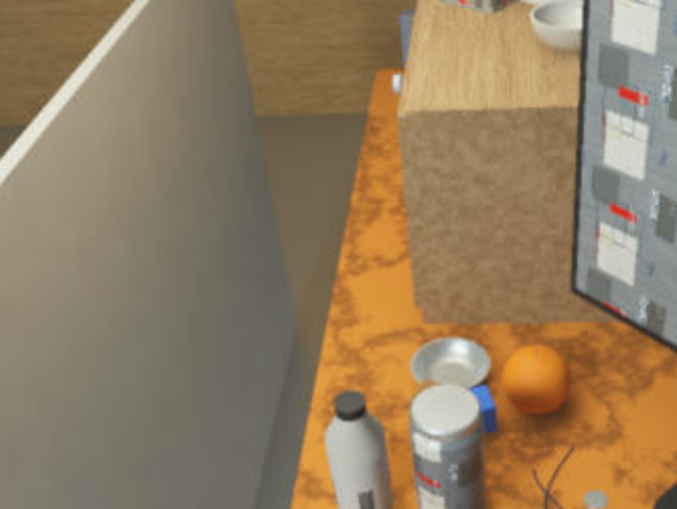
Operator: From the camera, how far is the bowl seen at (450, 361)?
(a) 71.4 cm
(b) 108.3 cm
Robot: b
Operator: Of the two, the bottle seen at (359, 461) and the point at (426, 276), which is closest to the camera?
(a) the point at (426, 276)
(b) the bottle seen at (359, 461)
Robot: b
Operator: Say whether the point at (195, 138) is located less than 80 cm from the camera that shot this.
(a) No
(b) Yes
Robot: a
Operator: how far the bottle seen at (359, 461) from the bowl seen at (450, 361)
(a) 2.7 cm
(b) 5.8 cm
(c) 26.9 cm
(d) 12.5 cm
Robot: c
